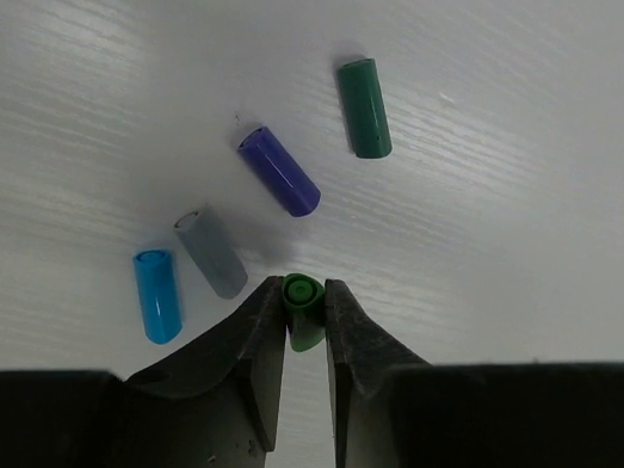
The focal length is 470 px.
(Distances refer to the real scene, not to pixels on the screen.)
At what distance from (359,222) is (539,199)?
2.97 inches

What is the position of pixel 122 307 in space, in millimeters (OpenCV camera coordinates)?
(-65, 25, 162)

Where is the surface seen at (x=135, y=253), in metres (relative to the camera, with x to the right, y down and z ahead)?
(-0.058, 0.007, 0.156)

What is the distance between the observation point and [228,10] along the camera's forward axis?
0.445 ft

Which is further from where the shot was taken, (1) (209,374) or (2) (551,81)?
(2) (551,81)

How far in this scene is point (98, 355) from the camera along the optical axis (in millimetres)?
166

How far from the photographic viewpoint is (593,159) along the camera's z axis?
0.18 m

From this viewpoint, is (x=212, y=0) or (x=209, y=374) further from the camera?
(x=212, y=0)

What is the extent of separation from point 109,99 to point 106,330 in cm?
7.8

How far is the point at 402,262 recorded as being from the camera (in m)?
0.18

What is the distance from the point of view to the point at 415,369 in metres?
0.03

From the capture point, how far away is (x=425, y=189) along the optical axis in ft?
0.56

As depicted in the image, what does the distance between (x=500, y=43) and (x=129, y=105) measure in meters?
0.12

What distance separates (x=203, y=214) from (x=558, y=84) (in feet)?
0.44

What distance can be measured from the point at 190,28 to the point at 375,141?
6.5 centimetres

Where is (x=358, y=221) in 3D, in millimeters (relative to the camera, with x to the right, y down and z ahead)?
(17, -5, 170)

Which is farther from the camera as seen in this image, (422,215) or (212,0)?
(422,215)

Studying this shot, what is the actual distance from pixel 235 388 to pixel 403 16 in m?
0.13

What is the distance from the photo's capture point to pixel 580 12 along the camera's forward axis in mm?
159

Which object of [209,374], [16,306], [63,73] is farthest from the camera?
[16,306]

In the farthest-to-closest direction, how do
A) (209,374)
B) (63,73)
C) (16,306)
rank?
(16,306) → (63,73) → (209,374)

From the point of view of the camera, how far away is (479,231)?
0.18 metres

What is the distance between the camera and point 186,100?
14.2 centimetres
